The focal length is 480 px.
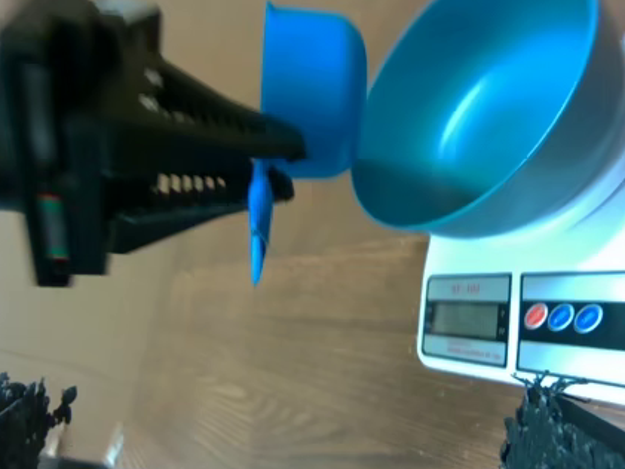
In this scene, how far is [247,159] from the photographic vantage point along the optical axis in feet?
0.58

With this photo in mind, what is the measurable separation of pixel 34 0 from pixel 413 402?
0.32 meters

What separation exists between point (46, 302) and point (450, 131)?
75.3 centimetres

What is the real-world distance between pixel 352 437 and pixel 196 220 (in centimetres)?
27.2

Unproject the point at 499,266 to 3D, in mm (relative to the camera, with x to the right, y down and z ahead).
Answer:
(115, 20, 303)

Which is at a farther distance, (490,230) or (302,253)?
(302,253)

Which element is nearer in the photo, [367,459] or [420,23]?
[420,23]

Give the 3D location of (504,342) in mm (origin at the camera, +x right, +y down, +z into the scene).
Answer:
(112, 63, 288)

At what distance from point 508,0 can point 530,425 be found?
278mm

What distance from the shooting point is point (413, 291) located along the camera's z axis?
0.39 m

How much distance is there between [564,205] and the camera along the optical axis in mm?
261

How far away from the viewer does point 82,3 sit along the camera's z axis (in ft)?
0.50

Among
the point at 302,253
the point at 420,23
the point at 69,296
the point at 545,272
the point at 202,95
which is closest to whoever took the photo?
the point at 202,95

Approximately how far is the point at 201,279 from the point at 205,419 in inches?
9.90

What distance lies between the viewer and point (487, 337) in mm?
297

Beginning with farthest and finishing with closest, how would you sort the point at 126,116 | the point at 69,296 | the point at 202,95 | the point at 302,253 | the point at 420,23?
the point at 69,296 → the point at 302,253 → the point at 420,23 → the point at 202,95 → the point at 126,116

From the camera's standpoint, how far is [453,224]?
245mm

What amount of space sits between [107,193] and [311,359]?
0.34m

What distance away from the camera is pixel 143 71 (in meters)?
0.17

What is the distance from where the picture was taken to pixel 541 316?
0.27 meters

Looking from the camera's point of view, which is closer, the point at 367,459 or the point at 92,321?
the point at 367,459

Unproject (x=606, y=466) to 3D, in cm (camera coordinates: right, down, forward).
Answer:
(4.3, 3.4, 7.3)

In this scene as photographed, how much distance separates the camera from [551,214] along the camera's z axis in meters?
0.27
